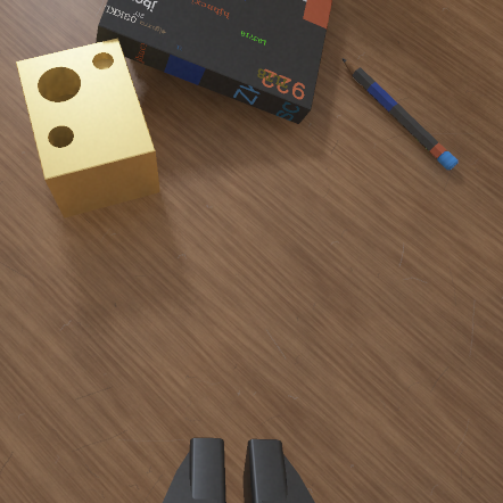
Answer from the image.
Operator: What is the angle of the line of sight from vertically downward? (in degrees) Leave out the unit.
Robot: 23
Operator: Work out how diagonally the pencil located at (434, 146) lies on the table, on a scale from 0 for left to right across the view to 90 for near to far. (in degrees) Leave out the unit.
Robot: 51
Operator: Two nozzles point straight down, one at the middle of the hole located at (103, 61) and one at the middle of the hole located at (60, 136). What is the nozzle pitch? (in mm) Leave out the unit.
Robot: 54
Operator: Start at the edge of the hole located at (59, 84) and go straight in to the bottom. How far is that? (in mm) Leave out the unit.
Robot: 24
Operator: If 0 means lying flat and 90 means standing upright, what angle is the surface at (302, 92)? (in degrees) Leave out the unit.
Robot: 15
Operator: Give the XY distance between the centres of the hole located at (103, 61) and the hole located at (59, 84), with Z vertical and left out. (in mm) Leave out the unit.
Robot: 29
